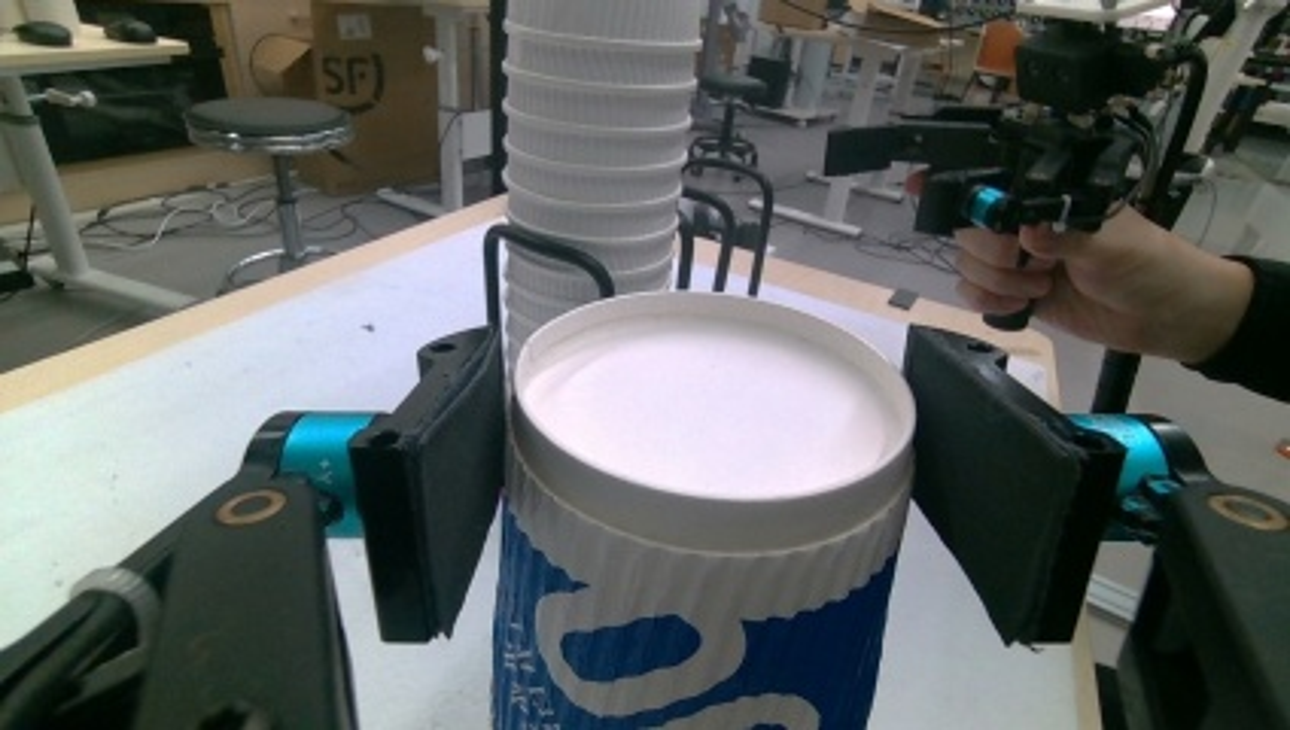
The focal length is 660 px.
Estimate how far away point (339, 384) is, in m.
0.389
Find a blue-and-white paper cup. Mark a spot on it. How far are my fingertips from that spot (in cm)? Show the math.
Where the fingertips would meet: at (701, 408), depth ≈ 11.4 cm
Blue-and-white paper cup: at (701, 606), depth ≈ 7.7 cm
Ahead = object depth - fingertip depth = 7.7 - 11.4 = -3.7 cm
Right of the fingertips ≈ -0.3 cm
Down from the fingertips ≈ 2.1 cm
Straight-line distance = √(ahead² + right² + down²) = √((-3.7)² + (-0.3)² + 2.1²) = 4.3 cm
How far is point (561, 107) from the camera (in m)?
0.245
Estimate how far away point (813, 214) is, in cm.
285.4
